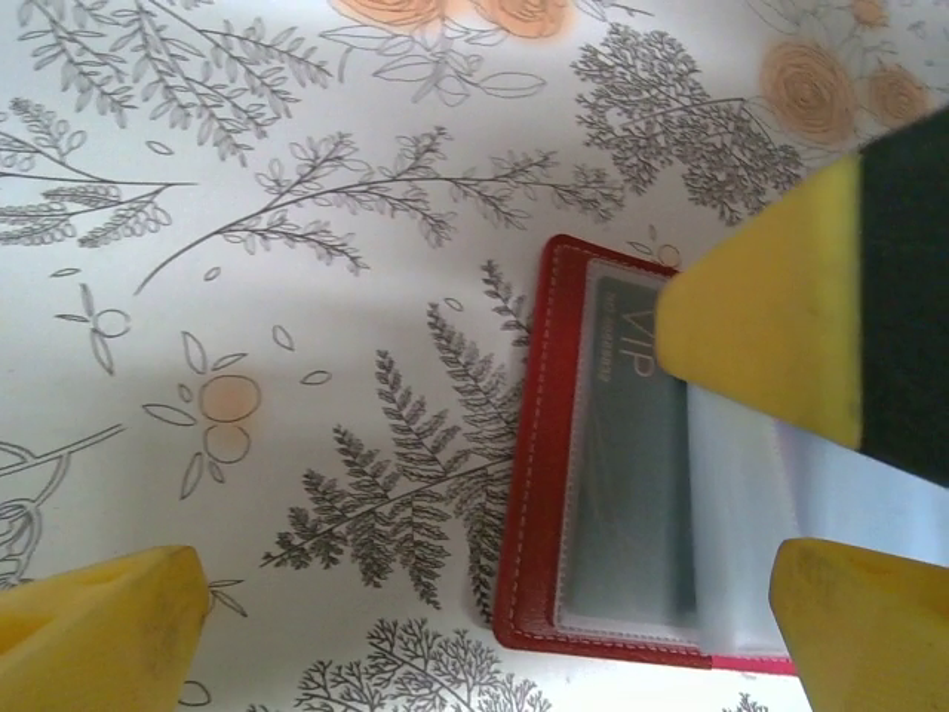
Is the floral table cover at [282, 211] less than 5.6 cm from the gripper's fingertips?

no

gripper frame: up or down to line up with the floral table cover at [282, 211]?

up

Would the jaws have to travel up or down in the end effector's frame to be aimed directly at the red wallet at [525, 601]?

down

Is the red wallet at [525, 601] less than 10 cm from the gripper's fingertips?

yes

